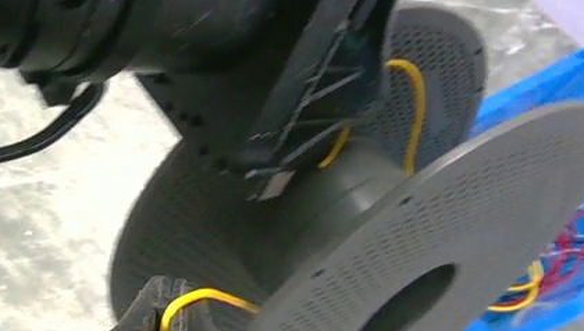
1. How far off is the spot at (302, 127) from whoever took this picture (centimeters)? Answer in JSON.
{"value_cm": 20.0}
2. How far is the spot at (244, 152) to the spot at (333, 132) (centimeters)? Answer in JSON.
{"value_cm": 7.5}
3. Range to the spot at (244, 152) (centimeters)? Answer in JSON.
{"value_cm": 15.3}
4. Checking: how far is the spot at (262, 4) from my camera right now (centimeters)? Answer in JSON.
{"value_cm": 13.7}
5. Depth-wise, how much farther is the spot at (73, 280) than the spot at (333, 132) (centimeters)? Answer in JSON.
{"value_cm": 18.9}
